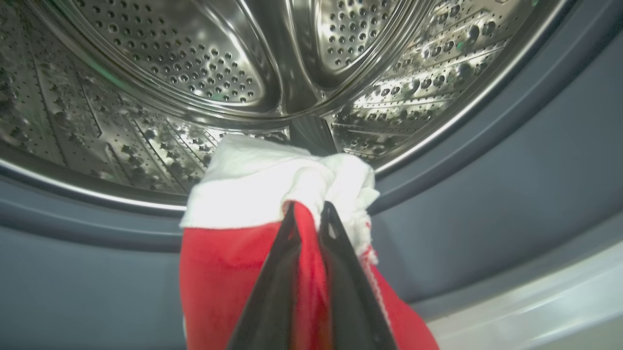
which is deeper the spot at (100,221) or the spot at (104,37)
spot at (104,37)

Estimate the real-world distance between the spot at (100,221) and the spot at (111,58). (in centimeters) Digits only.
24.9

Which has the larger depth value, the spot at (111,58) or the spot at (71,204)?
spot at (111,58)

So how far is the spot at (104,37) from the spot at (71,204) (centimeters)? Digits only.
24.3

